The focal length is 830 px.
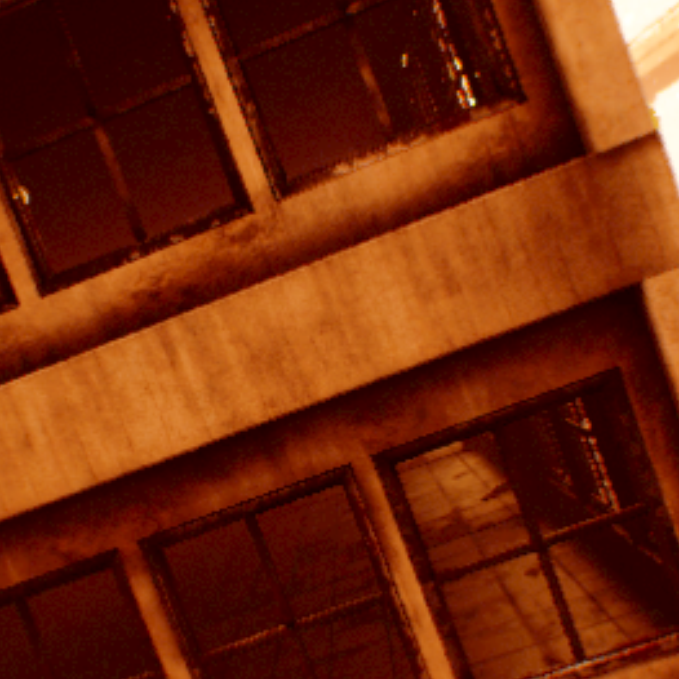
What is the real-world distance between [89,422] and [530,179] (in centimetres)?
260

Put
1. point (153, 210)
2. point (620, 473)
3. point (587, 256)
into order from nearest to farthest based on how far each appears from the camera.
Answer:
1. point (587, 256)
2. point (620, 473)
3. point (153, 210)

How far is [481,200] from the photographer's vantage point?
14.1 feet

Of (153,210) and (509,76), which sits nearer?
(509,76)

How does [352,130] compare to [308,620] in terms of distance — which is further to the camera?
[352,130]

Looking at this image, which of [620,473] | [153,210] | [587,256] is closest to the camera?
[587,256]

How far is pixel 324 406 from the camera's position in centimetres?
444

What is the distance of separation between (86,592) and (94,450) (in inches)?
425

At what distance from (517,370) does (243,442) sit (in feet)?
4.94

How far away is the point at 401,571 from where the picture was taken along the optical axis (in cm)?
444

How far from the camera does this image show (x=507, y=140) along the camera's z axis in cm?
443

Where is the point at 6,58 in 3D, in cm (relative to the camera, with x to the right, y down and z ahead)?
(-266, -221, 658)

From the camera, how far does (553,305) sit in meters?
4.30

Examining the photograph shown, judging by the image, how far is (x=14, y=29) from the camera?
622 cm

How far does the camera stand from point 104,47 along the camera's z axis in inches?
281

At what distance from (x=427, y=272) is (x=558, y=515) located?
5.41 m

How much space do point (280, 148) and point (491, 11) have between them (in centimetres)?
885

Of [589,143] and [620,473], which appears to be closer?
[589,143]

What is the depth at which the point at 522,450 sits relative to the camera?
9.24 metres

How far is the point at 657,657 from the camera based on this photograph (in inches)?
176

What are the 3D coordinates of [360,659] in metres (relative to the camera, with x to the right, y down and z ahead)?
(0.17, 2.77, 6.92)

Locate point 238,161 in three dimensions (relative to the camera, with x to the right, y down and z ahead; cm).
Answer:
(-55, -92, 443)

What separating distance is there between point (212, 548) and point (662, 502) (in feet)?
34.1
